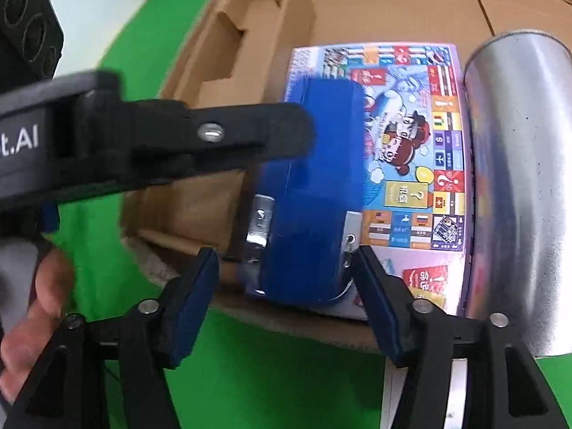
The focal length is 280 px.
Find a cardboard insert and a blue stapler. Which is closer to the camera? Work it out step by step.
Cardboard insert: at (248, 23), depth ~ 23.7 cm
Blue stapler: at (311, 190), depth ~ 14.3 cm
Comparison: 14.3 < 23.7
Closer to the camera: blue stapler
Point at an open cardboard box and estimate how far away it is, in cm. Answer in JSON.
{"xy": [397, 1], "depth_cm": 22.6}
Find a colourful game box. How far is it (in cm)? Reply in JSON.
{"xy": [411, 118], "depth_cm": 15.0}
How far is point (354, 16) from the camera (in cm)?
23.8
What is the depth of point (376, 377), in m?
0.136
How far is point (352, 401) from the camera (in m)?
0.135
